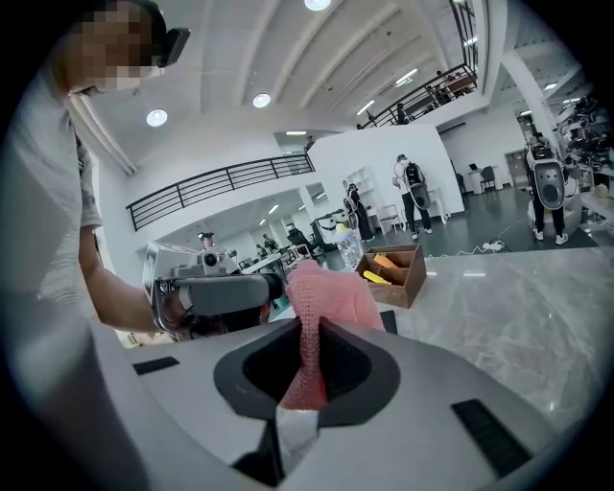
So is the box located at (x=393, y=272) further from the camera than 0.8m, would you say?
no

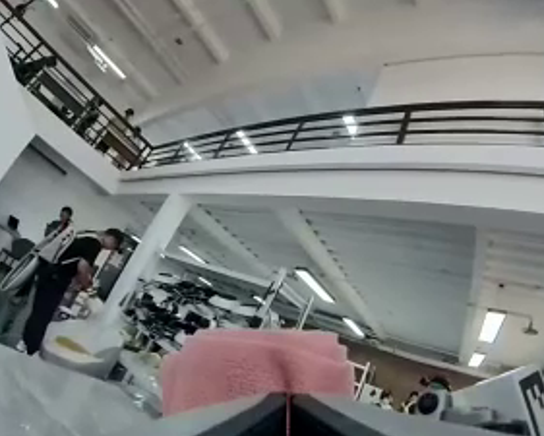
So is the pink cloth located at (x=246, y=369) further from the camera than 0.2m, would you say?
no

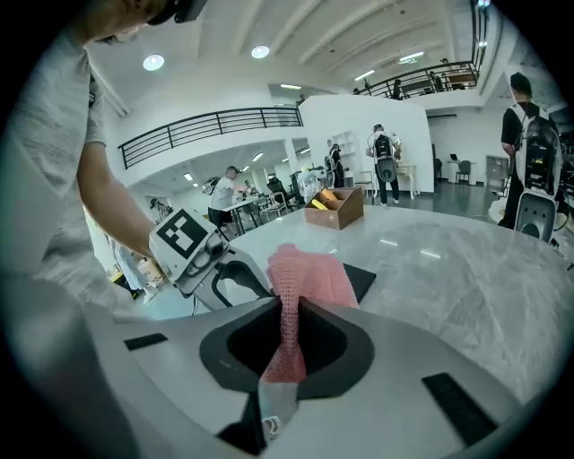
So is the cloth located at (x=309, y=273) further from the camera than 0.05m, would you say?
yes

